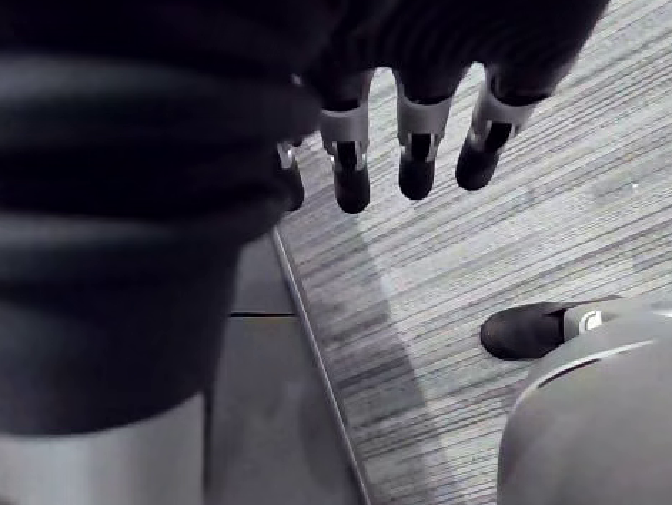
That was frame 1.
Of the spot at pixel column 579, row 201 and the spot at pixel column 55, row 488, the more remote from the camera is the spot at pixel column 579, row 201.
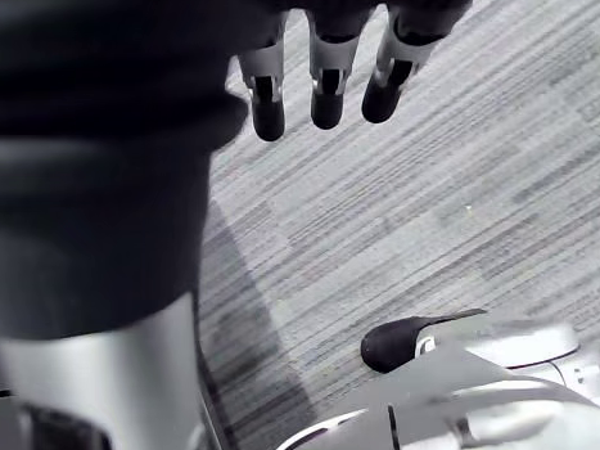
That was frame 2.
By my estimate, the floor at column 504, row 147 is 631 millimetres from the camera.
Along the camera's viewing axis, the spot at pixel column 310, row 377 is 658 millimetres out.
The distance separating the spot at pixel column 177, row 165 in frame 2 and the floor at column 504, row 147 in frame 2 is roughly 675 millimetres.
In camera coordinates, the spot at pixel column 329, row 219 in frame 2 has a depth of 696 millimetres.
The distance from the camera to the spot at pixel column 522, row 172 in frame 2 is 616 millimetres.
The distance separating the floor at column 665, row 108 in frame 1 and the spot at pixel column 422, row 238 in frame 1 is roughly 359 millimetres.
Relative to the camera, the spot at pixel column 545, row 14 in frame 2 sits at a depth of 648 millimetres.
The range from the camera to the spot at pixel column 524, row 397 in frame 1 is 110 millimetres.
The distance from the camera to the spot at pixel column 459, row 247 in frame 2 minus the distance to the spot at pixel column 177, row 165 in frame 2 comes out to 562 millimetres.
